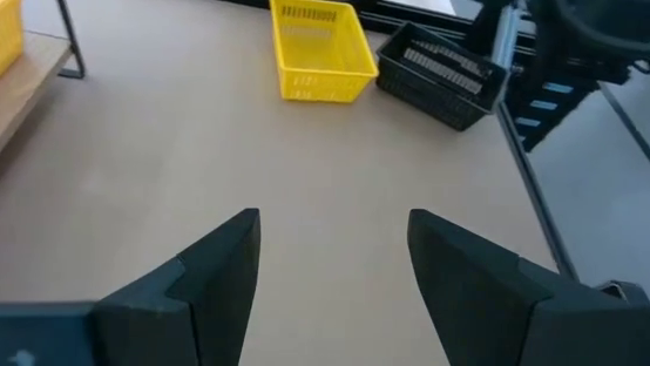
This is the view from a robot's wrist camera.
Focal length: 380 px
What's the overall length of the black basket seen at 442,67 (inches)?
Approx. 6.6 inches
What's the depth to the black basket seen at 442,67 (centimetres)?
Approx. 56.1 centimetres
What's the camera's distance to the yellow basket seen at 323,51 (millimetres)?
Approx. 564 millimetres
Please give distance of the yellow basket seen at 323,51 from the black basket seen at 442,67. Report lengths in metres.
Approx. 0.179 metres
